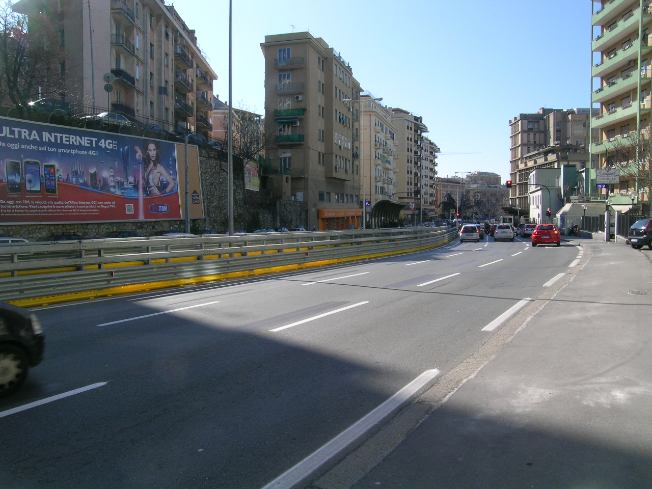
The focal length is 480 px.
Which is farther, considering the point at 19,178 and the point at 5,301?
the point at 19,178

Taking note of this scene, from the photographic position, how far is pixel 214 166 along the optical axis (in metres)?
40.2

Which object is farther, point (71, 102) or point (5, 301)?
point (71, 102)

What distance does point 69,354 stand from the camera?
6.67m

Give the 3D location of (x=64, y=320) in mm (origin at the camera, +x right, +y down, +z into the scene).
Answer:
(-4901, 1430, 9070)

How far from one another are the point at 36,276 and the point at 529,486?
10880 mm

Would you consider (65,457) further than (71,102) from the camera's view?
No

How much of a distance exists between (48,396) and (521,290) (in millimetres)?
10842

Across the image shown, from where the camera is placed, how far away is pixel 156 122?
41312 millimetres

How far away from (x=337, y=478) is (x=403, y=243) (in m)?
26.6

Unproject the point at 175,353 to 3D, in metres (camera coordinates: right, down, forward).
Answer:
(-2.08, 1.50, 6.68)

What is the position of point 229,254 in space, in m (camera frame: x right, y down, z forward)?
(-3.27, 0.36, 16.44)

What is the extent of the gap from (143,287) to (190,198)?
2348 cm

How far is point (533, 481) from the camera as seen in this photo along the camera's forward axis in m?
3.33

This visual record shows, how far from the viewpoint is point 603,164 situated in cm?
5472

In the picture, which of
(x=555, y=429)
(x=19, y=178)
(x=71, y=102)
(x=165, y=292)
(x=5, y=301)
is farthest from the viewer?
(x=71, y=102)

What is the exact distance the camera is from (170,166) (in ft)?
111

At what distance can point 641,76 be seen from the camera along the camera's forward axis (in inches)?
1752

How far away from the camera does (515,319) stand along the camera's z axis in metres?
8.67

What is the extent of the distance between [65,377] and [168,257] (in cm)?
861

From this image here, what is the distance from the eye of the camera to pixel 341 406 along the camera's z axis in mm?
4707

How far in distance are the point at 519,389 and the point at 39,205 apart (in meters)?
26.6

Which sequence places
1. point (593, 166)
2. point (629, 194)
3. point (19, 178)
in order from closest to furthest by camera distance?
point (19, 178) → point (629, 194) → point (593, 166)
